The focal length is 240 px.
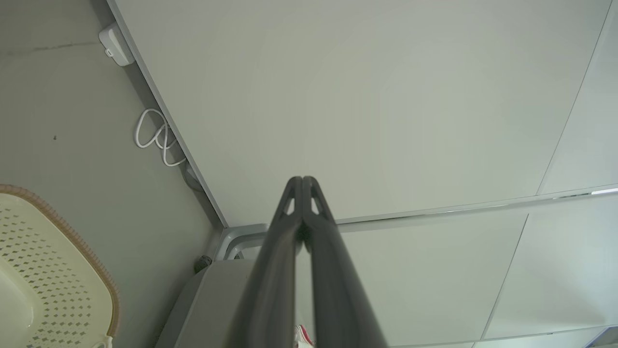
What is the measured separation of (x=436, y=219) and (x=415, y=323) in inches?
31.76

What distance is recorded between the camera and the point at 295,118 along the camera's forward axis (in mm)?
707

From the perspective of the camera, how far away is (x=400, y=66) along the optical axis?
620 millimetres

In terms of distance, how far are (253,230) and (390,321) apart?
957mm

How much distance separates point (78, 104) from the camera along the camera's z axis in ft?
1.690

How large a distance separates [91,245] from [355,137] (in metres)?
0.714

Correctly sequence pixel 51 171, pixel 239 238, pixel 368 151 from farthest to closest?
pixel 239 238
pixel 368 151
pixel 51 171

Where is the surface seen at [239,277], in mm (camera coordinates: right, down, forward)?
(-198, 323, 672)

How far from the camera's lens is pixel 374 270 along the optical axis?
3.498 feet

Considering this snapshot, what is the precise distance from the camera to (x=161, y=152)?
76.5 cm

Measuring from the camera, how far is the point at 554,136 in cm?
69.7

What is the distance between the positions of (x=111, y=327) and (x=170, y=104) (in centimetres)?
56.5

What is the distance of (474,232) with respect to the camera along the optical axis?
91.0 cm

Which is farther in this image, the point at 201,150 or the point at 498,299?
the point at 498,299

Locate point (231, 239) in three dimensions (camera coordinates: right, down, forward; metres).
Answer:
(-0.316, 0.306, 0.960)

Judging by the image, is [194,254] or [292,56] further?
[194,254]

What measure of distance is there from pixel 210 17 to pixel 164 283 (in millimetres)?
750

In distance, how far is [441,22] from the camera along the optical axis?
56.2 centimetres

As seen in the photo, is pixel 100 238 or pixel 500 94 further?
pixel 500 94

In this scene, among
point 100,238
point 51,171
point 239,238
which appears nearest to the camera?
point 51,171

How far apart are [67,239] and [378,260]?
1013mm

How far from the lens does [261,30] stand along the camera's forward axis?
58.7 centimetres

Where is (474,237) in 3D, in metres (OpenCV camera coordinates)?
(0.662, 0.290, 0.924)
